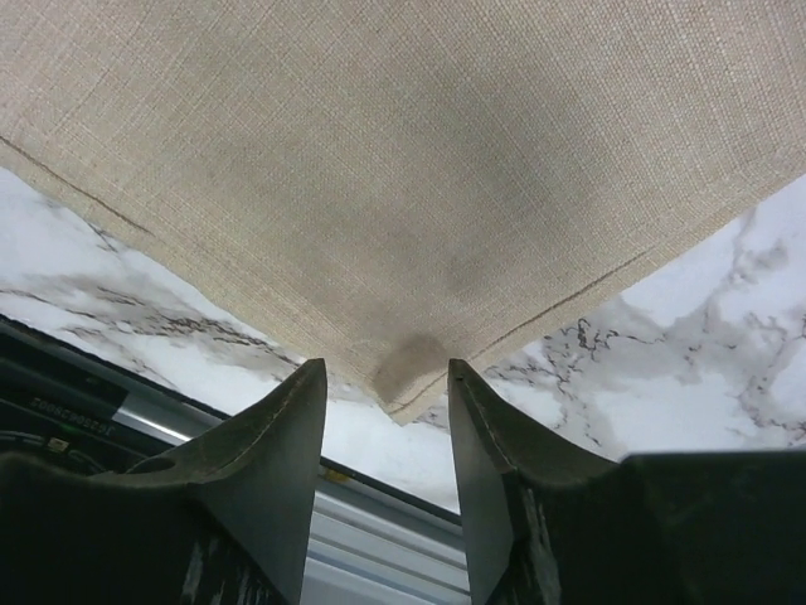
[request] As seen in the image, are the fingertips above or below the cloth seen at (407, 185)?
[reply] below
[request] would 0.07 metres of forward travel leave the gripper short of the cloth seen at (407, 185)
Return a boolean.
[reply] false
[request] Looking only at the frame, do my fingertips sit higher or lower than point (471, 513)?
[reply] higher
